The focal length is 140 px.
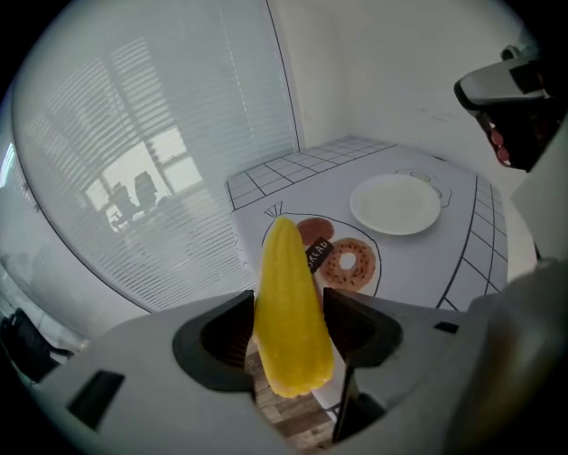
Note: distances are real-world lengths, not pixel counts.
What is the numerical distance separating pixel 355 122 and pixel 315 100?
8.49 inches

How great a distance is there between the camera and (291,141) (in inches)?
18.49

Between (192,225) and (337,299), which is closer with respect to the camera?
(337,299)

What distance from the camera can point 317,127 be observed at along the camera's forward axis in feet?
1.484

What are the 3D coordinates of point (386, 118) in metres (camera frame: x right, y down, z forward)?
(0.383, -0.407, 0.348)

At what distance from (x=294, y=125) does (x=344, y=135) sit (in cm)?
25.4

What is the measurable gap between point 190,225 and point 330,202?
0.502 m

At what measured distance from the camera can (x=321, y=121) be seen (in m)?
0.442

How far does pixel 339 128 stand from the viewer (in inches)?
19.22

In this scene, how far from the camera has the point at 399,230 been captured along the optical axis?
0.414 ft

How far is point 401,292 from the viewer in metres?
0.097

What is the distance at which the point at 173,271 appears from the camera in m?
0.521

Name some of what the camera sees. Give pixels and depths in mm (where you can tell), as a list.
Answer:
- corn cob (289,304)
- plate (395,203): 172 mm

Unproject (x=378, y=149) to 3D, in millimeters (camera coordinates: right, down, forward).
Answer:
(307, -254, 350)

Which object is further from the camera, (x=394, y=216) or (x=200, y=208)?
(x=200, y=208)

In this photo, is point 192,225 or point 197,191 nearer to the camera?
point 197,191

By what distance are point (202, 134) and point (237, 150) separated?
0.123 m

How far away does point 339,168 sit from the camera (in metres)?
0.298
